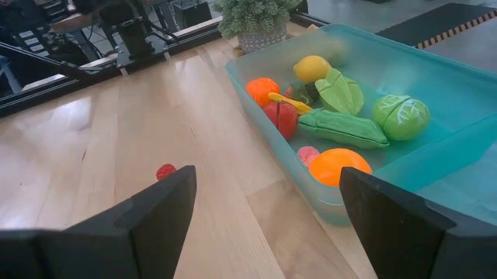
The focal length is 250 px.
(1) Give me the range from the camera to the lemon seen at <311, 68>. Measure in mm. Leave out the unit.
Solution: 356
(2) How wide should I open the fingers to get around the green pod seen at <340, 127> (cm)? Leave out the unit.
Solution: 3.2
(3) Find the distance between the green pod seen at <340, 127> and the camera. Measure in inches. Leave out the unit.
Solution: 10.5
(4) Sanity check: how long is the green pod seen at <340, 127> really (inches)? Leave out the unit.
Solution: 3.6
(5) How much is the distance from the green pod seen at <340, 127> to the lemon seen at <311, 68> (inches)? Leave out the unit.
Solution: 4.9
